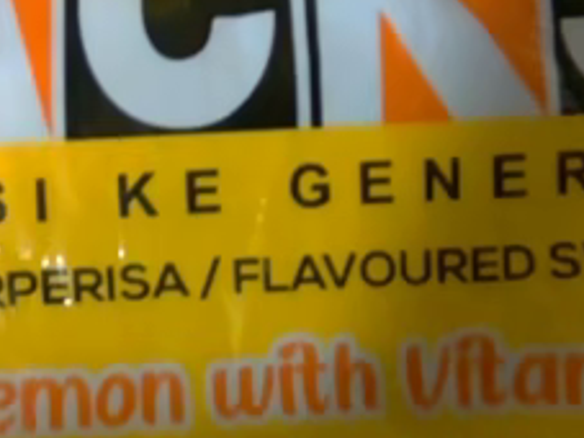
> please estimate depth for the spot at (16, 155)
6.2 centimetres.
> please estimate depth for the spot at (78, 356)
6.2 centimetres.
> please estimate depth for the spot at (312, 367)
6.3 centimetres.
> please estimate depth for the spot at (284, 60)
6.4 centimetres.
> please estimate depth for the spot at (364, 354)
6.4 centimetres.
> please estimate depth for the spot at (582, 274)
6.6 centimetres.
